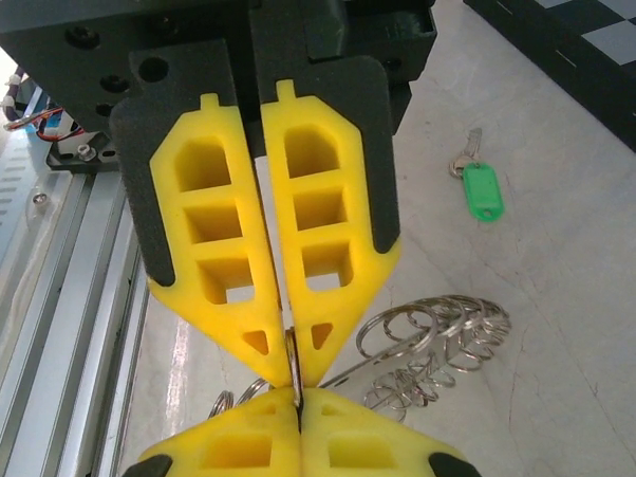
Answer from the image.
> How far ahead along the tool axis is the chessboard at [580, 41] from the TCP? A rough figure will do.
28 cm in the pointing direction.
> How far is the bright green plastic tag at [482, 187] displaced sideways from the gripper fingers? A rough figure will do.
13 cm to the right.
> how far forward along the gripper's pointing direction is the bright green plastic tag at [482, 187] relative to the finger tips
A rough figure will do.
The bright green plastic tag at [482, 187]: 21 cm.
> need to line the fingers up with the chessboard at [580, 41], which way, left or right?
I'm going with right.
